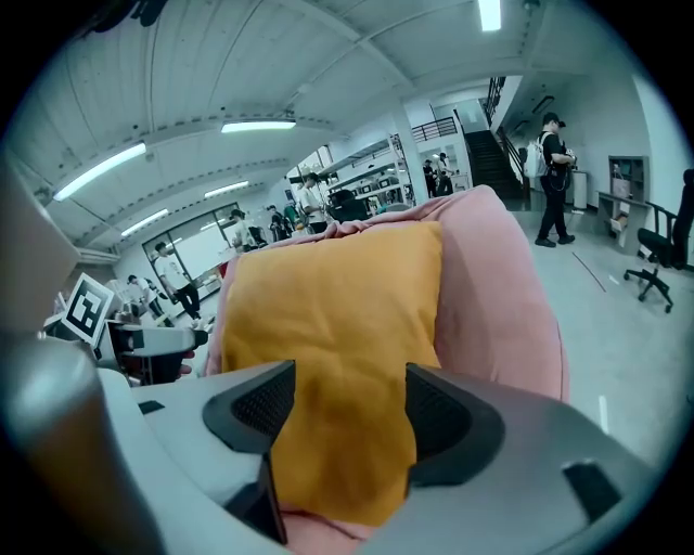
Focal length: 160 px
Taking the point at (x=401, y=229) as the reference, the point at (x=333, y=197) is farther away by 139.6 centimetres.
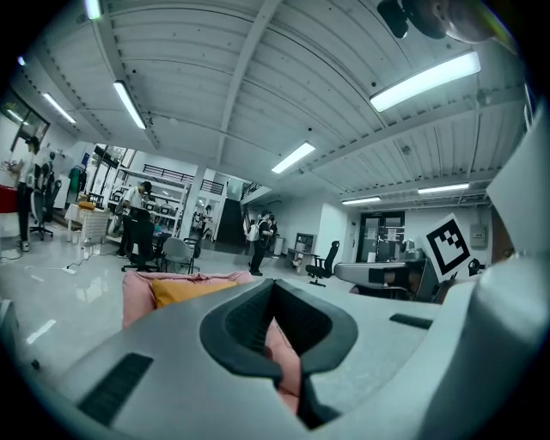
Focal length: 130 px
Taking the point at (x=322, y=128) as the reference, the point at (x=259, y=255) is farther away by 141.9 centimetres.
